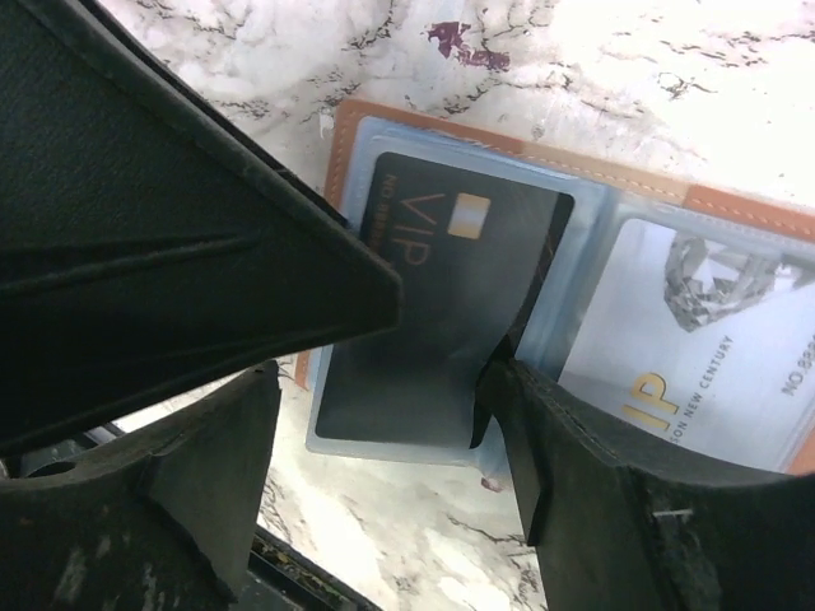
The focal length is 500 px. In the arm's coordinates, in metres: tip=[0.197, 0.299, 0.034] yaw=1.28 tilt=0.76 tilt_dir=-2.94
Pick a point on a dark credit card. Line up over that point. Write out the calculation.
Dark credit card: at (471, 238)
Spot straight below the gripper: (392, 374)
Error right in the image ≈ 0.024 m
Error up in the image ≈ 0.041 m
Image right, in the arm's axes = (cos(yaw), sin(yaw)) = (cos(1.28), sin(1.28)) = (0.287, 0.958)
Image up, in the arm's axes = (-sin(yaw), cos(yaw)) = (-0.958, 0.287)
Move = error right × image right + error up × image up = 0.024 × (0.287, 0.958) + 0.041 × (-0.958, 0.287) = (-0.032, 0.035) m
New position = tip + move = (0.197, 0.299) + (-0.032, 0.035) = (0.165, 0.334) m
Length of the move = √((-0.032)² + 0.035²) = 0.047 m
Lined up before the move (within 0.02 m)? 0.047 ≥ 0.02, so no
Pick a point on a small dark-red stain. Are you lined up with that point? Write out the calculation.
Small dark-red stain: at (448, 32)
Spot straight below the gripper: (392, 374)
Error right in the image ≈ 0.012 m
Error up in the image ≈ 0.097 m
Image right, in the arm's axes = (cos(yaw), sin(yaw)) = (cos(1.28), sin(1.28)) = (0.287, 0.958)
Image up, in the arm's axes = (-sin(yaw), cos(yaw)) = (-0.958, 0.287)
Move = error right × image right + error up × image up = 0.012 × (0.287, 0.958) + 0.097 × (-0.958, 0.287) = (-0.089, 0.039) m
New position = tip + move = (0.197, 0.299) + (-0.089, 0.039) = (0.108, 0.338) m
Length of the move = √((-0.089)² + 0.039²) = 0.097 m
Lined up (within 0.02 m)? 0.097 ≥ 0.02, so no
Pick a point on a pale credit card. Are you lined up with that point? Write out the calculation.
Pale credit card: at (694, 346)
Spot straight below the gripper: (392, 374)
Error right in the image ≈ 0.080 m
Error up in the image ≈ 0.010 m
Image right, in the arm's axes = (cos(yaw), sin(yaw)) = (cos(1.28), sin(1.28)) = (0.287, 0.958)
Image up, in the arm's axes = (-sin(yaw), cos(yaw)) = (-0.958, 0.287)
Move = error right × image right + error up × image up = 0.080 × (0.287, 0.958) + 0.010 × (-0.958, 0.287) = (0.013, 0.080) m
New position = tip + move = (0.197, 0.299) + (0.013, 0.080) = (0.210, 0.379) m
Length of the move = √(0.013² + 0.080²) = 0.081 m
Lined up (within 0.02 m)? 0.081 ≥ 0.02, so no
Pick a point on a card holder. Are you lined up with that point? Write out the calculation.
Card holder: at (666, 295)
Spot straight below the gripper: (392, 374)
Error right in the image ≈ 0.072 m
Error up in the image ≈ 0.025 m
Image right, in the arm's axes = (cos(yaw), sin(yaw)) = (cos(1.28), sin(1.28)) = (0.287, 0.958)
Image up, in the arm's axes = (-sin(yaw), cos(yaw)) = (-0.958, 0.287)
Move = error right × image right + error up × image up = 0.072 × (0.287, 0.958) + 0.025 × (-0.958, 0.287) = (-0.003, 0.076) m
New position = tip + move = (0.197, 0.299) + (-0.003, 0.076) = (0.194, 0.375) m
Length of the move = √((-0.003)² + 0.076²) = 0.076 m
Lined up (within 0.02 m)? 0.076 ≥ 0.02, so no
